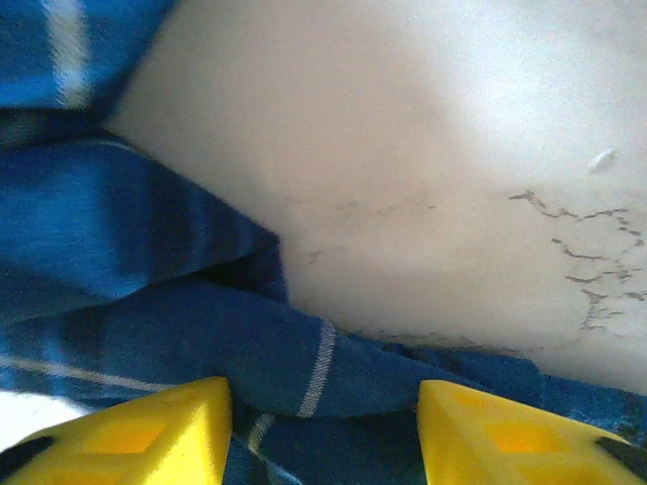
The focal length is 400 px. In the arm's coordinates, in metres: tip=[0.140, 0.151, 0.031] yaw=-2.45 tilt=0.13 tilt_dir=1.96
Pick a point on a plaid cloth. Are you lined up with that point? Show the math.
Plaid cloth: pixel (99, 292)
Where the gripper would land: (325, 399)
Offset right in the image ≈ -0.042 m
Offset up in the image ≈ 0.034 m
Image right, in the arm's axes = (cos(yaw), sin(yaw)) = (cos(-2.45), sin(-2.45)) = (-0.770, -0.638)
Image up, in the arm's axes = (-sin(yaw), cos(yaw)) = (0.638, -0.770)
Move = offset right × image right + offset up × image up = -0.042 × (-0.770, -0.638) + 0.034 × (0.638, -0.770) = (0.054, 0.001) m
New position = tip + move = (0.140, 0.151) + (0.054, 0.001) = (0.194, 0.152) m
Length of the move = √(0.054² + 0.001²) = 0.054 m
Lined up (within 0.02 m)? 0.054 ≥ 0.02, so no
